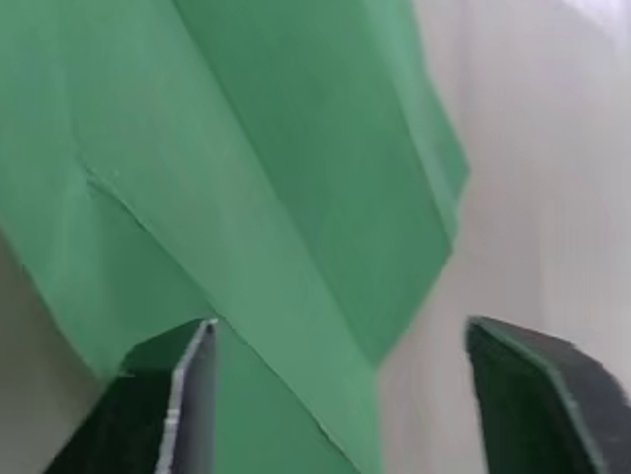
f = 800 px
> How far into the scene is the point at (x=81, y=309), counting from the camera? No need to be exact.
0.11 metres
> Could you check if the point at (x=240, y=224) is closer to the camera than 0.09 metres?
no
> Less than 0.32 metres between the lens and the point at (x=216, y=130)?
yes
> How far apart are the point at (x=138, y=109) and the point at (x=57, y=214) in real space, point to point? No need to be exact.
0.02 metres
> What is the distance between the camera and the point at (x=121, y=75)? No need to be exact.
0.11 metres
